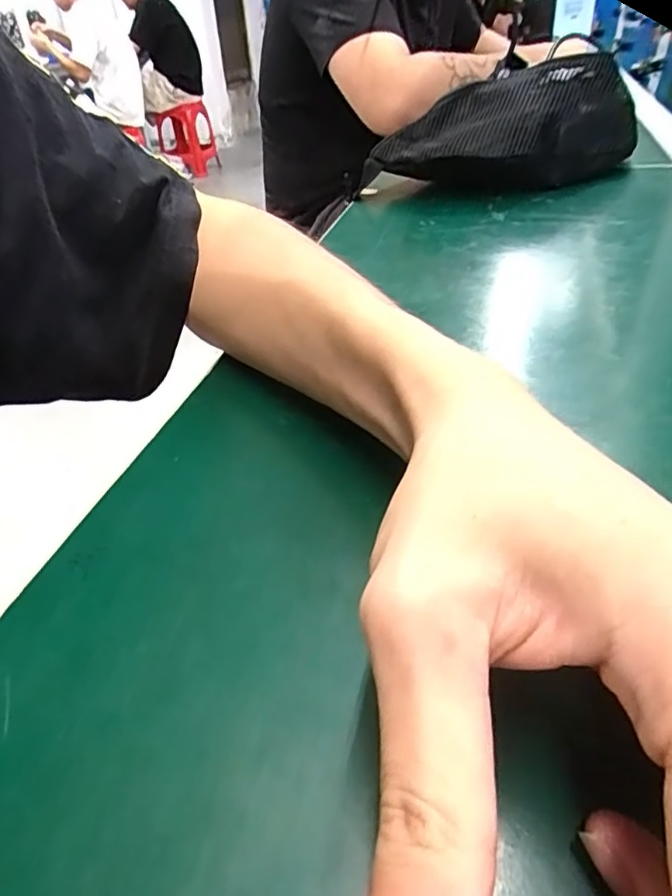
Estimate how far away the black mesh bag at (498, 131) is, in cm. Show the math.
Edges: (363, 168), (634, 104)
Actual size ≈ 25.8 cm
Apparent size = sqrt((634 - 363)^2 + (168 - 104)^2) = 278 px
Focal length ≈ 550 px
Distance = focal length * actual size / apparent size = 550 * 25.8 / 278 = 51.0 cm
